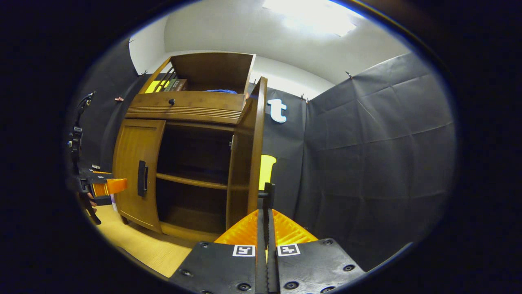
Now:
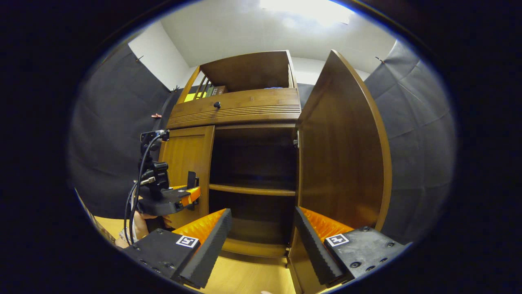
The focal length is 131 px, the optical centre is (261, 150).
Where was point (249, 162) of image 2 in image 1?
[194, 156]
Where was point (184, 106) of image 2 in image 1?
[144, 98]
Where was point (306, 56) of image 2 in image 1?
[279, 59]
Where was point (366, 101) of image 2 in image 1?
[256, 129]
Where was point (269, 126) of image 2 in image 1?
[211, 127]
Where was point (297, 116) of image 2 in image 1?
[235, 122]
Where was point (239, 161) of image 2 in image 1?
[184, 155]
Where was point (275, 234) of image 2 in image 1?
[215, 225]
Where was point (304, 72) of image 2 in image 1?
[269, 75]
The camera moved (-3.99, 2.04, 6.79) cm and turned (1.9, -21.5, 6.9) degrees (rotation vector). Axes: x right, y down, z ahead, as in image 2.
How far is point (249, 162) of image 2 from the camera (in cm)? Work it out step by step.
In image 1: (194, 156)
Lens distortion: too large to triangulate
Depth ~ 75.4 cm
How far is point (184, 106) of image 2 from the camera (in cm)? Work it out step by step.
In image 1: (144, 98)
Lens distortion: too large to triangulate
Depth ~ 48.3 cm
